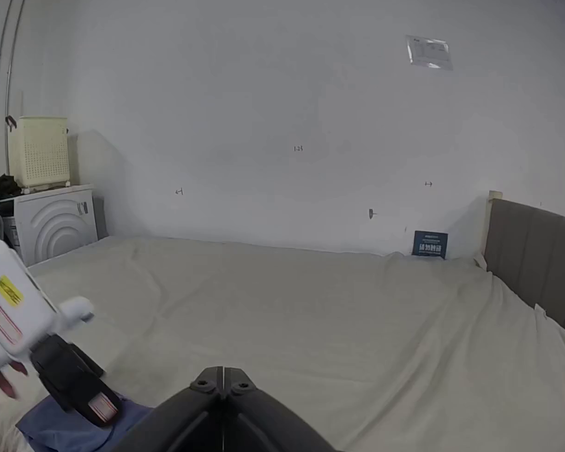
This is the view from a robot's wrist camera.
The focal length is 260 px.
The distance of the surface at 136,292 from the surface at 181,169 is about 33.6 in.
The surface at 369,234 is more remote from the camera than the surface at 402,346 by 28.5 in.
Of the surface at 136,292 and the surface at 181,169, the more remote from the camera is the surface at 181,169.
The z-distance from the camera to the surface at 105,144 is 55.1 in.
